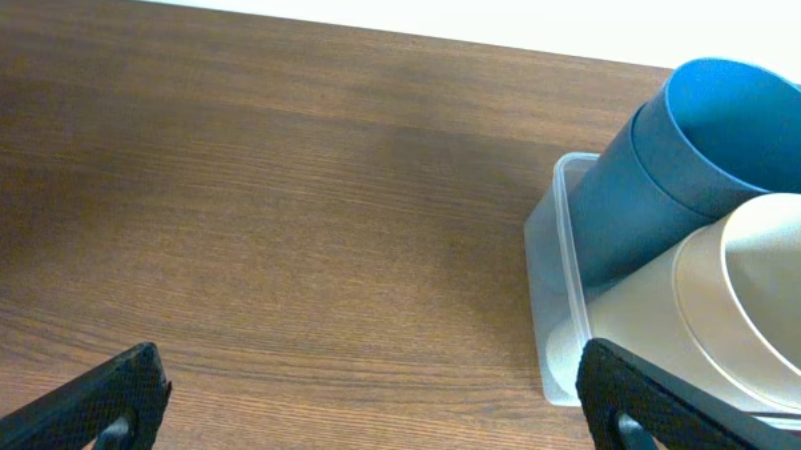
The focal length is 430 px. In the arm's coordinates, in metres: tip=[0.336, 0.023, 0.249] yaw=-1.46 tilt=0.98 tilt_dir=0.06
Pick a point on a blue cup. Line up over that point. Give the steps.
Blue cup: at (716, 131)
Going straight down, the gripper lands at: (350, 429)
Error right in the picture ≈ 0.217 m
Error up in the picture ≈ 0.157 m
Picture right, in the arm's axes = (cos(yaw), sin(yaw)) = (cos(-1.46), sin(-1.46)) = (0.111, -0.994)
Picture up, in the arm's axes = (-sin(yaw), cos(yaw)) = (0.994, 0.111)
Move = error right * picture right + error up * picture up = 0.217 * (0.111, -0.994) + 0.157 * (0.994, 0.111) = (0.180, -0.198) m
Target = tip + move = (0.336, 0.023) + (0.180, -0.198) = (0.516, -0.175) m
Distance to move = sqrt(0.180^2 + (-0.198)^2) = 0.268 m
Lined up to begin with (within 0.02 m)? 0.268 >= 0.02, so no
